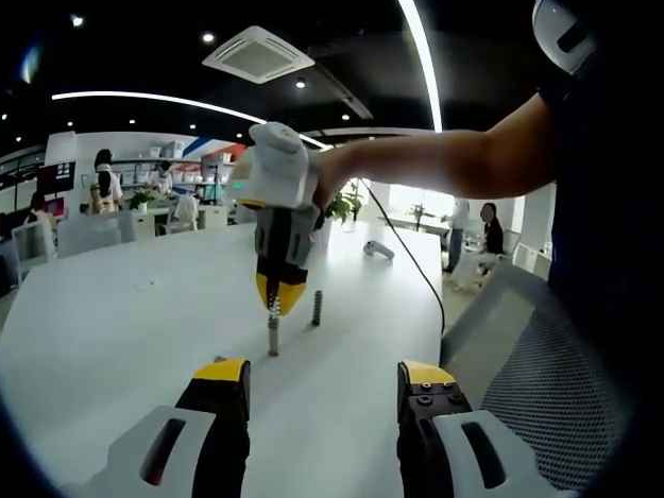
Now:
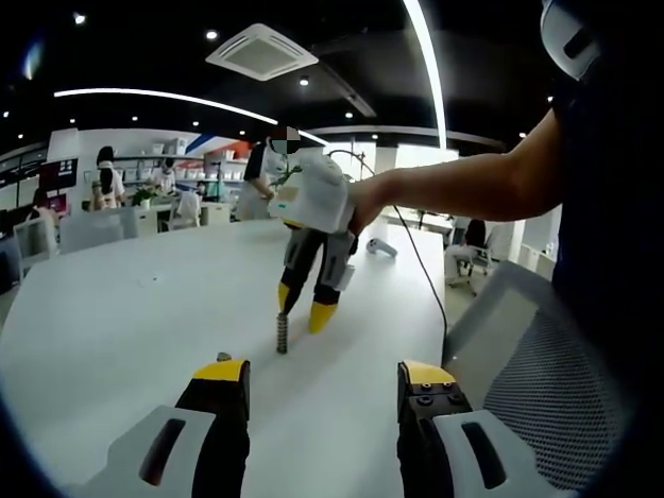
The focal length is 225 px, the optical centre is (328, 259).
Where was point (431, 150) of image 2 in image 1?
hidden
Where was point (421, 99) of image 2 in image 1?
[418, 100]
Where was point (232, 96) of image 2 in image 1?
[228, 98]
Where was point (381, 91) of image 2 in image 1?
[378, 93]
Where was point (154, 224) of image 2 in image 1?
[152, 228]
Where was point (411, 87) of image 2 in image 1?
[408, 88]
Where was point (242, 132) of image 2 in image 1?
[239, 134]
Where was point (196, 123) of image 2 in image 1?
[193, 126]
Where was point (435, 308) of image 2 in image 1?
[433, 309]
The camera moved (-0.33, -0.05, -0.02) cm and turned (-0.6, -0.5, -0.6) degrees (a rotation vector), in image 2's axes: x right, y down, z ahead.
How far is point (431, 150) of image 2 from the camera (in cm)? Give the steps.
Same point in image 1: hidden, so can't triangulate
Depth ≈ 458.9 cm
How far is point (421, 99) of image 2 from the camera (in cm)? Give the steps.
Same point in image 1: (418, 100)
Lens distortion: too large to triangulate
Depth ≈ 322.5 cm
